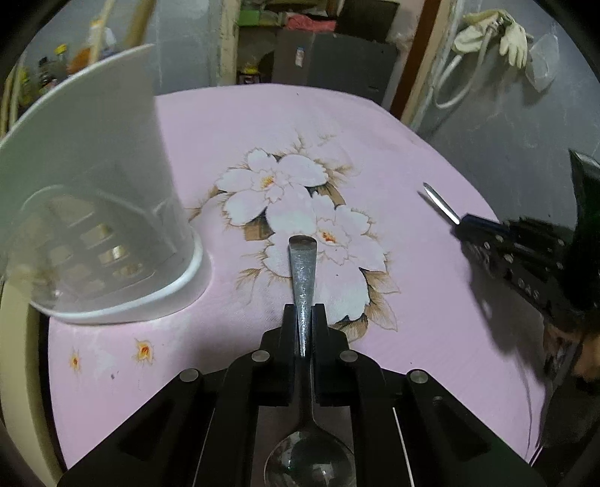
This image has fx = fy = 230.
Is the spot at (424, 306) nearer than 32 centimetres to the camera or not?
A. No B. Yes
B
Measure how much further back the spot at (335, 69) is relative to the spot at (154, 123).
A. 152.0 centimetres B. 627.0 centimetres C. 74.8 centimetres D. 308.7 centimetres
C
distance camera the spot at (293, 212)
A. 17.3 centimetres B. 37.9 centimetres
A
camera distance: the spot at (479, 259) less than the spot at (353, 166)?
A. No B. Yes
B
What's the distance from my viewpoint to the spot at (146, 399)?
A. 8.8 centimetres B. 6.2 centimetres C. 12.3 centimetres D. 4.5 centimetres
A
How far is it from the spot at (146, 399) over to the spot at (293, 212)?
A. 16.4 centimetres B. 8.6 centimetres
A
